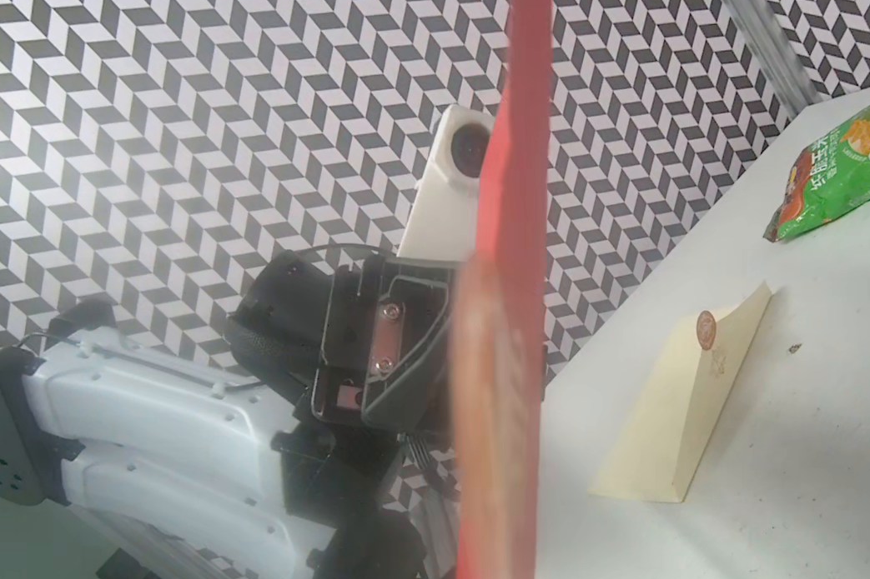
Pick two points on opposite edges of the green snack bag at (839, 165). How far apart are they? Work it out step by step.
Actual size: about 6.9 cm
Endpoints: (821, 137), (864, 202)
Size in pixels = sqrt((864 - 821)^2 + (202 - 137)^2) = 78 px
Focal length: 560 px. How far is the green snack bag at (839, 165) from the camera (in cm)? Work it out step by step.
Depth = focal length * actual size / size in pixels = 560 * 6.9 / 78 = 49.5 cm
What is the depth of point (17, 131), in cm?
55.5
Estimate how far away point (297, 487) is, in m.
0.372
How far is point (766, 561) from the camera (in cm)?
32.1
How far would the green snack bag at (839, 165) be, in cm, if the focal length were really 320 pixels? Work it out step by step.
Depth = focal length * actual size / size in pixels = 320 * 6.9 / 78 = 28.3 cm
